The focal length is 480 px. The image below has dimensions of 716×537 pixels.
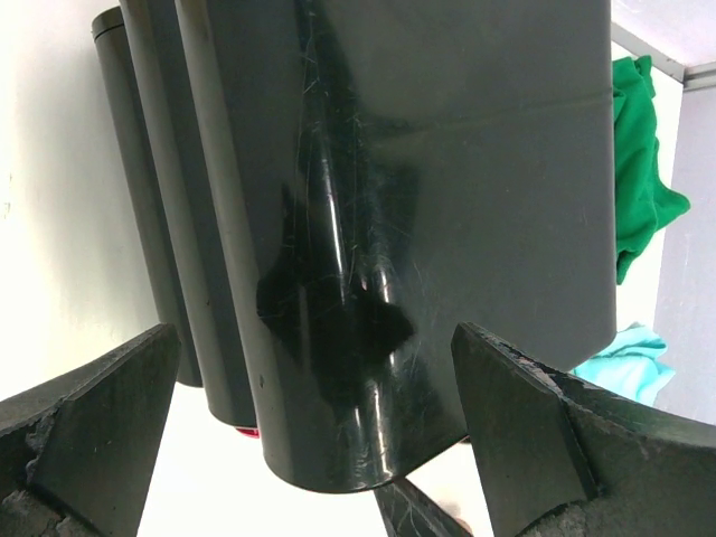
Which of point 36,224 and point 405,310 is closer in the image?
point 405,310

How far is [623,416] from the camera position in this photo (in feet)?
0.26

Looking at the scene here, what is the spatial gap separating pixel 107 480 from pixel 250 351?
0.209 ft

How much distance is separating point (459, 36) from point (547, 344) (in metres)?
0.13

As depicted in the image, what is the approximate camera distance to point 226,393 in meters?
0.20

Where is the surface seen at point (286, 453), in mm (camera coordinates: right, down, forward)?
(-23, 61, 156)

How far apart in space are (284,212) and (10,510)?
0.09 meters

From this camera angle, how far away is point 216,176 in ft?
0.44

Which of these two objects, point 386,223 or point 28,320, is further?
point 28,320

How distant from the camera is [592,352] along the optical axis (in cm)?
23.4

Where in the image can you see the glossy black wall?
[399,224]

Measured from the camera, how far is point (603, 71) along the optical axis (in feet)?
0.70

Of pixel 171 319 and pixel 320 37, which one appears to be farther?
pixel 171 319

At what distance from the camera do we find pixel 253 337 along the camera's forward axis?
14.8 centimetres

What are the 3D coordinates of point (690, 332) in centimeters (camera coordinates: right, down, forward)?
(48.2, 9.4, 73.6)

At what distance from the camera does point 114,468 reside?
0.10 metres

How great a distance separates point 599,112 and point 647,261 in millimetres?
536

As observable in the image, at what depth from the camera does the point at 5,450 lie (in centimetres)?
6.1
